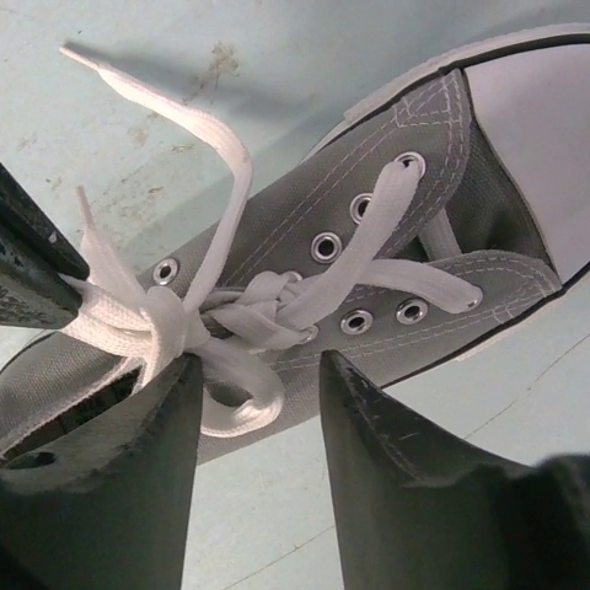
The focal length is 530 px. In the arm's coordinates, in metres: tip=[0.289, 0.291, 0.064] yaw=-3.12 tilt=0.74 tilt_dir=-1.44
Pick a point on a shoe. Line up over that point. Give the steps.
Shoe: pixel (484, 175)
Going straight down, the gripper lands at: (257, 359)
Error right in the picture ≈ 0.063 m
Error up in the picture ≈ 0.051 m
Picture right, in the arm's axes = (cos(yaw), sin(yaw)) = (cos(-3.12), sin(-3.12)) = (-1.000, -0.022)
Picture up, in the arm's axes = (-sin(yaw), cos(yaw)) = (0.022, -1.000)
Move = error right × picture right + error up × picture up = 0.063 × (-1.000, -0.022) + 0.051 × (0.022, -1.000) = (-0.062, -0.052) m
Target = tip + move = (0.289, 0.291) + (-0.062, -0.052) = (0.227, 0.239) m
Distance to move = √((-0.062)² + (-0.052)²) = 0.081 m
Lined up before moving (within 0.02 m)? 0.081 ≥ 0.02, so no
